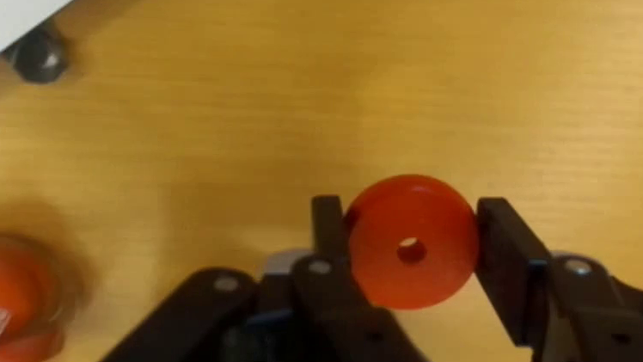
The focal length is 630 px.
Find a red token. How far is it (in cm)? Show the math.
Position in the image: (413, 217)
Edges: (406, 174), (421, 308)
Size in the image = sqrt((421 - 406)**2 + (308 - 174)**2) = 135 px
Physical size ~ 3.6 cm
Depth = focal length * physical size / size in the image = 630 * 3.6 / 135 = 16.8 cm
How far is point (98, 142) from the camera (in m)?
0.22
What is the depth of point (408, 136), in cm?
22.0
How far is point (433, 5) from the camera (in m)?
0.20
